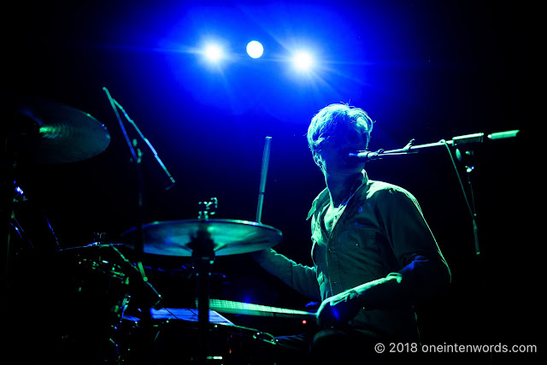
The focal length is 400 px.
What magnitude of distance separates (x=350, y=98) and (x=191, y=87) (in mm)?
2049

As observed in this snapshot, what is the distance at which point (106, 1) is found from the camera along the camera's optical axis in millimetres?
4141

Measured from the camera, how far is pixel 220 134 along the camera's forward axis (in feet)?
17.9

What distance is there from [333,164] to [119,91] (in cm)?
324

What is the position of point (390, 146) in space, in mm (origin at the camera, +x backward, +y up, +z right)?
(-4984, 449, 1459)

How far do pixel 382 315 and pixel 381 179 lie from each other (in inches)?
118

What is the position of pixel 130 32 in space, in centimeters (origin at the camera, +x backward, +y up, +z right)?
(-445, 167, -160)

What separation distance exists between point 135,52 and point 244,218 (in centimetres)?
244

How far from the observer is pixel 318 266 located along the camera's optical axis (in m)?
2.69

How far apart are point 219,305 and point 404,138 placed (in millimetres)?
3617

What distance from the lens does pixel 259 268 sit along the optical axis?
505cm

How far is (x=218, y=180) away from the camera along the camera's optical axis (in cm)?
540

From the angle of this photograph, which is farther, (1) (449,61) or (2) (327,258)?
(1) (449,61)

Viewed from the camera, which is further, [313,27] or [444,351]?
[313,27]

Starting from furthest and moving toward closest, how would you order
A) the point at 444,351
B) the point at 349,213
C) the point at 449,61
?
1. the point at 449,61
2. the point at 349,213
3. the point at 444,351

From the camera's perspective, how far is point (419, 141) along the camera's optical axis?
476 centimetres

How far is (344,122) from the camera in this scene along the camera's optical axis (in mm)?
2725

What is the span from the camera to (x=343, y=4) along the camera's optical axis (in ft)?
14.5

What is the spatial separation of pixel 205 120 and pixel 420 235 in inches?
153

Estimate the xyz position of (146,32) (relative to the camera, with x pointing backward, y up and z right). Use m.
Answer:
(-4.52, 1.70, -1.44)

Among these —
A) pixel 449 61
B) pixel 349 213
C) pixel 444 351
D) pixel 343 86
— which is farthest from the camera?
pixel 343 86

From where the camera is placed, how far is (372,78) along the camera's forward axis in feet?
16.0
